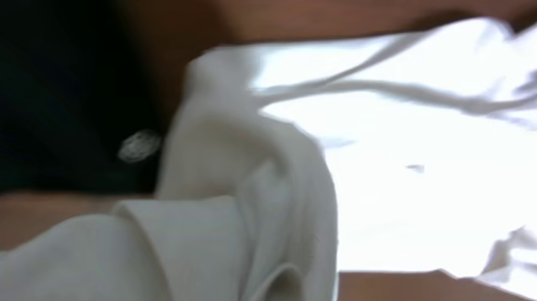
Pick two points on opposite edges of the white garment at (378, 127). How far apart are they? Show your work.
Actual size ≈ 18.8 cm
Endpoints: (378, 37), (378, 270)
Size in pixels = 270 − 37 = 233 px
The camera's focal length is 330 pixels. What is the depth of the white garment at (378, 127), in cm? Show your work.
Distance = focal length × actual size / size in pixels = 330 × 18.8 / 233 = 26.6 cm
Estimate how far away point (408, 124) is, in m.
0.26
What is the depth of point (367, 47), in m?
0.25
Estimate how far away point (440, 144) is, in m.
0.27
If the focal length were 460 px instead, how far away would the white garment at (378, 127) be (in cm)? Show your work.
Distance = focal length × actual size / size in pixels = 460 × 18.8 / 233 = 37.1 cm
